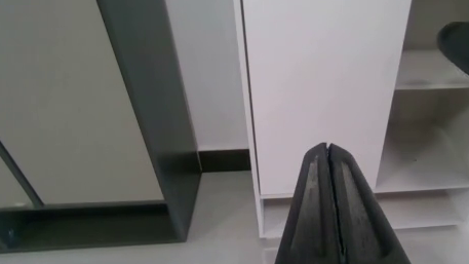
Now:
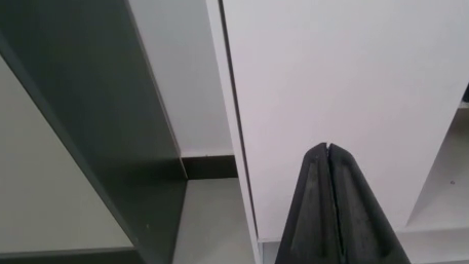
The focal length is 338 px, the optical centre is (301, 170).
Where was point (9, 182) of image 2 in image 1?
[87, 134]
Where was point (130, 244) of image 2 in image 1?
[162, 198]
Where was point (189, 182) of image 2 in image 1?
[203, 174]
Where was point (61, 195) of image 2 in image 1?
[119, 147]
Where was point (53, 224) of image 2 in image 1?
[108, 175]
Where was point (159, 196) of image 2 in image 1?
[182, 172]
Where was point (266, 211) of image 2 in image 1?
[267, 166]
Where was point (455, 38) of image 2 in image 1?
[384, 27]
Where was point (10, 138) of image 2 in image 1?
[98, 96]
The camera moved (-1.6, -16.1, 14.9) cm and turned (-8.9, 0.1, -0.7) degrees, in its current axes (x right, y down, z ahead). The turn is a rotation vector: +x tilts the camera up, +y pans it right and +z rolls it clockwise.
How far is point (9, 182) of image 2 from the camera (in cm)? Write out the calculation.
Same point in image 1: (87, 134)
Lens distortion: small
Without the rotation = (87, 134) rotated by (8.9, -0.1, 0.7) degrees = (81, 77)
Shift in y = 77 − 182 = -105 px
Pixels from centre = 77 − 170 = -93 px
Depth = (focal length × move down − pixels from centre × move ahead) / shift = (338 × (-16.1) − (-93) × 14.9) / (-105) = (-5441.8 − (-1385.7)) / (-105) = -4056.1 / (-105) = 38.6 cm
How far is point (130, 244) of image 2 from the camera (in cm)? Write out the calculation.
Same point in image 1: (162, 198)
Lens distortion: small
Without the rotation = (162, 198) rotated by (8.9, -0.1, 0.7) degrees = (161, 144)
Shift in y = 144 − 244 = -100 px
Pixels from centre = 144 − 170 = -26 px
Depth = (focal length × move down − pixels from centre × move ahead) / shift = (338 × (-16.1) − (-26) × 14.9) / (-100) = (-5441.8 − (-387.4)) / (-100) = -5054.4 / (-100) = 50.5 cm
